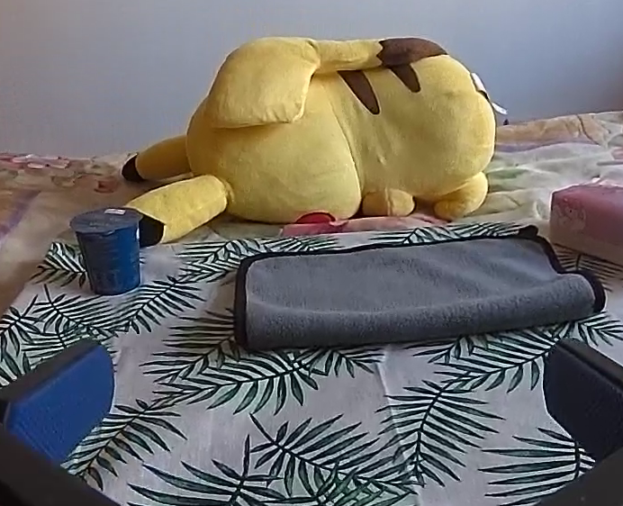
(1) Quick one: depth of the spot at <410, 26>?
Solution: approximately 172.8 cm
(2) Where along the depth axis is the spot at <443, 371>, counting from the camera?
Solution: approximately 46.2 cm
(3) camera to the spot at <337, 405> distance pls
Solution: approximately 43.0 cm
